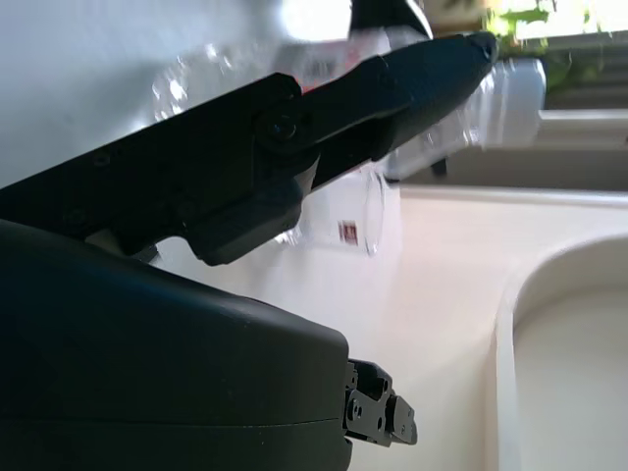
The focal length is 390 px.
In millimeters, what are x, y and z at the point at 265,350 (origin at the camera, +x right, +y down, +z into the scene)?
(-10, 21, 70)

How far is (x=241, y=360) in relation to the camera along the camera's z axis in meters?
0.066

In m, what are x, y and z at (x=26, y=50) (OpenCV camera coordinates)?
(-0.105, -0.066, 0.136)

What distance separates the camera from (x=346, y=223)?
12.60 inches

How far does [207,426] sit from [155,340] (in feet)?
0.057

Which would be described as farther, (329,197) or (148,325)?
(329,197)

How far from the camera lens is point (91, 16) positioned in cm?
15.8

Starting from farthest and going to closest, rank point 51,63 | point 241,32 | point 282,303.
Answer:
point 282,303
point 241,32
point 51,63

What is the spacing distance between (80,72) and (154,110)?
0.138 feet

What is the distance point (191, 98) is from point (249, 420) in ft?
0.612

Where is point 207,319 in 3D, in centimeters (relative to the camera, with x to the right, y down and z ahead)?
(-1.8, 1.3, 6.2)

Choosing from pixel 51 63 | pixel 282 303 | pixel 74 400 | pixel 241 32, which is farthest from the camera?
pixel 282 303

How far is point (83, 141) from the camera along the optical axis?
0.161m

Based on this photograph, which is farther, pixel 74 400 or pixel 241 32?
pixel 241 32

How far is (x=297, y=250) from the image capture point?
39.1 centimetres

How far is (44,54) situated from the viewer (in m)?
0.142

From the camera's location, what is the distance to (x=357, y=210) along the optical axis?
315mm

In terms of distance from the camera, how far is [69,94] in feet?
0.502

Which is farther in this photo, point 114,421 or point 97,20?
point 97,20

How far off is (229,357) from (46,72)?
145 mm

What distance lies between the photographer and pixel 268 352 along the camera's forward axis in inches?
2.78

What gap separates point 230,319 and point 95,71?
0.500 ft

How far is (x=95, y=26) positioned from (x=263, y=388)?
169 mm
